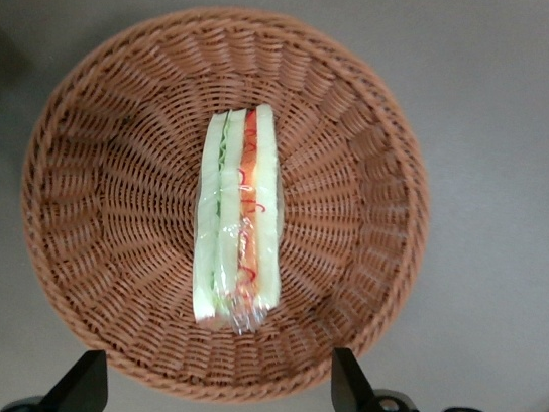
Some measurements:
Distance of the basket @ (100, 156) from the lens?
309 mm
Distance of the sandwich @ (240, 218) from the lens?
232 mm
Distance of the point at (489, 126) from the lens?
320 mm
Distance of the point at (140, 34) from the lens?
254 mm
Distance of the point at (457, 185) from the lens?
331 mm
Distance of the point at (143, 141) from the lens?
308 mm
